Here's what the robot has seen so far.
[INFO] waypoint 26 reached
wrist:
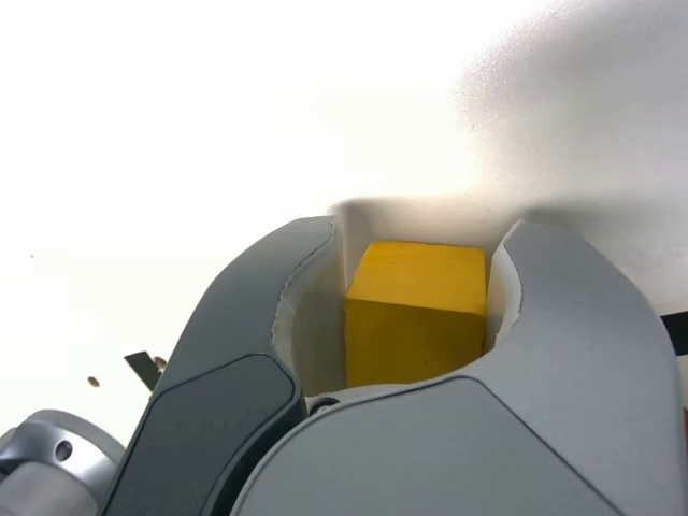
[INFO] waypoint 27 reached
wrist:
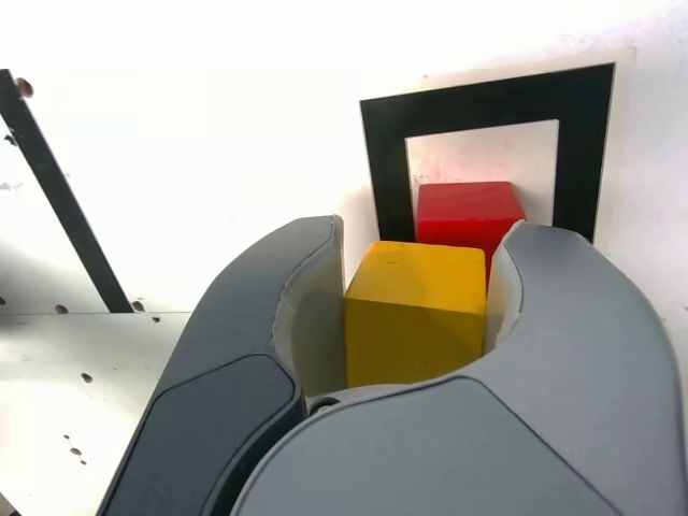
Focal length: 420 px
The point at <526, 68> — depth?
approx. 6.3in
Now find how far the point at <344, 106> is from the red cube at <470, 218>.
approx. 2.9in
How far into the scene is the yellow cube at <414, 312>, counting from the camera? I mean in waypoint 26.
approx. 4.6in
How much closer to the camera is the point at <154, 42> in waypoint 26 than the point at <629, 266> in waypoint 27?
1.8in
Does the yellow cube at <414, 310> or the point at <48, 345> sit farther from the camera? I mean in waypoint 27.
the point at <48, 345>
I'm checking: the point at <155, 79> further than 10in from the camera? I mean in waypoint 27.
nope
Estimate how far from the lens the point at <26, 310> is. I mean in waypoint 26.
approx. 9.5in
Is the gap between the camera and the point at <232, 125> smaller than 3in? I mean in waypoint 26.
nope
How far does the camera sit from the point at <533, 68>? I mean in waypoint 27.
approx. 6.3in
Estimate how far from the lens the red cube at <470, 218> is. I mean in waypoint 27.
approx. 6.1in
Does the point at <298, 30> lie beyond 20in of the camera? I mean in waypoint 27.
nope
